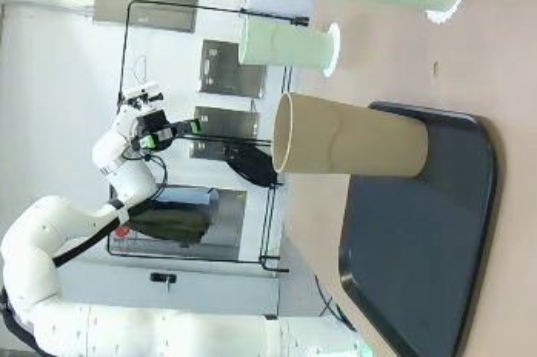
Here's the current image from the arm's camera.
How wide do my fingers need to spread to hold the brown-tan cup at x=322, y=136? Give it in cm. Around 7.1 centimeters, I'd say.
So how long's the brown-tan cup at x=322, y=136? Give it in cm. Roughly 16.8 centimeters.
